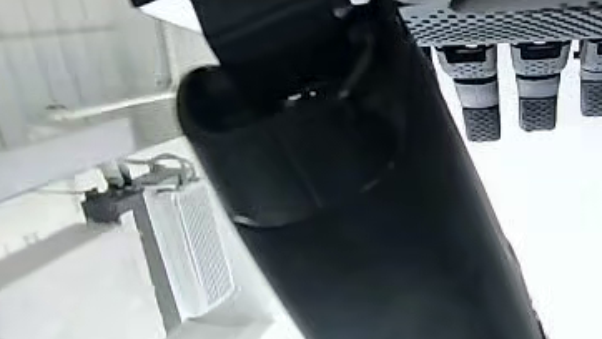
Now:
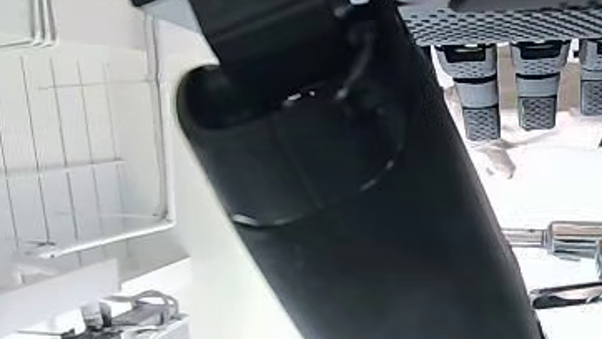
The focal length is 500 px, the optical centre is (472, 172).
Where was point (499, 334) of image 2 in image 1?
on the gripper
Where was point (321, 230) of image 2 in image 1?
on the gripper
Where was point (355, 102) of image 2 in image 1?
on the gripper
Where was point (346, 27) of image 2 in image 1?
on the gripper
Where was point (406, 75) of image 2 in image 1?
on the gripper
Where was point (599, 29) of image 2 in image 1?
on the gripper
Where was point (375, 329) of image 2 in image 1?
on the gripper
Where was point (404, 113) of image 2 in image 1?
on the gripper
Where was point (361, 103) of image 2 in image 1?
on the gripper
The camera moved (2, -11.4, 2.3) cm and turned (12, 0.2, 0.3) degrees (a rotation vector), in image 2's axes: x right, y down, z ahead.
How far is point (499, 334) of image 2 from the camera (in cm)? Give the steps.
Same point in image 1: it moves with the camera, so can't triangulate
Depth ≈ 6.9 cm
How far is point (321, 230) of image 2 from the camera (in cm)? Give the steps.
Same point in image 1: it moves with the camera, so can't triangulate
Depth ≈ 5.8 cm
